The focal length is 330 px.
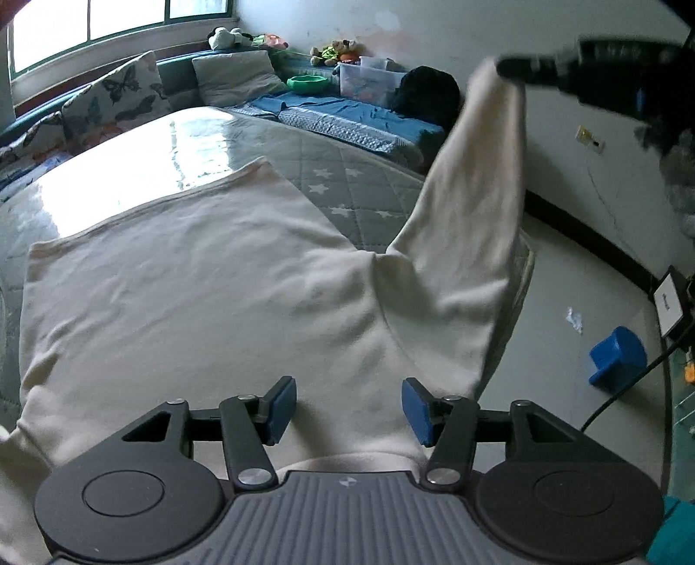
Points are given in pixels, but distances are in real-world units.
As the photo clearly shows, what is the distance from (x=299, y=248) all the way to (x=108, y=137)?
1.75 meters

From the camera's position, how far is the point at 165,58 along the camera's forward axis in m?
1.46

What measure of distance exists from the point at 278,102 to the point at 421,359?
6.104 ft

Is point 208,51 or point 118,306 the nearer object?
point 118,306

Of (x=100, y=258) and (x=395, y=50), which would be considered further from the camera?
(x=395, y=50)

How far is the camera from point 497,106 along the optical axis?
0.562ft

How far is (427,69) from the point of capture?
1.38 meters

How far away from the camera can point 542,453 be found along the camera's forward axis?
61mm

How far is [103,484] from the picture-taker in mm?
45

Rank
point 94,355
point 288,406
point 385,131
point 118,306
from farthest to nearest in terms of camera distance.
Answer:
1. point 385,131
2. point 118,306
3. point 94,355
4. point 288,406

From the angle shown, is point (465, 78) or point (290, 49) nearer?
point (465, 78)

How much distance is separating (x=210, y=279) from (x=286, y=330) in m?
0.07

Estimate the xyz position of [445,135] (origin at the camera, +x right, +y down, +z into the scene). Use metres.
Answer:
(0.522, -0.930, 1.517)

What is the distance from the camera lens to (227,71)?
5.124 ft

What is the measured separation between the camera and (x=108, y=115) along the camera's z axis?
1117 millimetres

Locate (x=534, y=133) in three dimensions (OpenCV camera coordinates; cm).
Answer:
(106.4, -99.6, 142.6)

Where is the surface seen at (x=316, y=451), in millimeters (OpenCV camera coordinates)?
(-16, 71, 147)

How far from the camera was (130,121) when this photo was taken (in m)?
1.23

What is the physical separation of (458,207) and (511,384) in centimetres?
95.3

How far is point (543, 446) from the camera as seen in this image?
64 millimetres

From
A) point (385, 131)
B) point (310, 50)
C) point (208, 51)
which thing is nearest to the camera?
point (385, 131)

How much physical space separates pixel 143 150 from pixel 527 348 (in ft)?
4.21

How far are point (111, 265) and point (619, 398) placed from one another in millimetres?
1555
